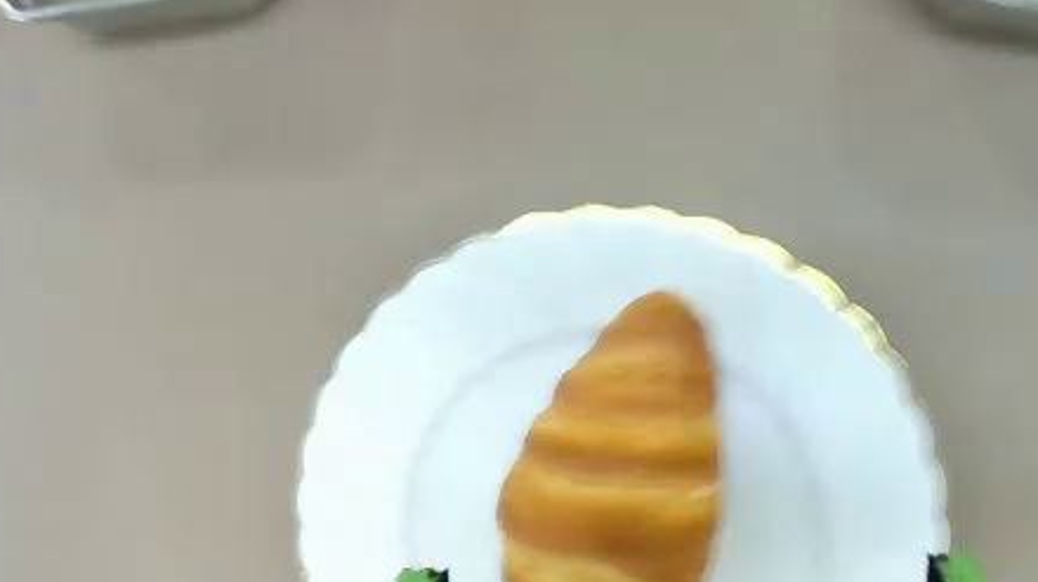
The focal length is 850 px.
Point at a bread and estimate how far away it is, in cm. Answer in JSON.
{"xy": [612, 486], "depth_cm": 24.6}
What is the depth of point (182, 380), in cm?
30.1
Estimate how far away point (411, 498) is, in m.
0.287
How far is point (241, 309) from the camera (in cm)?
29.8
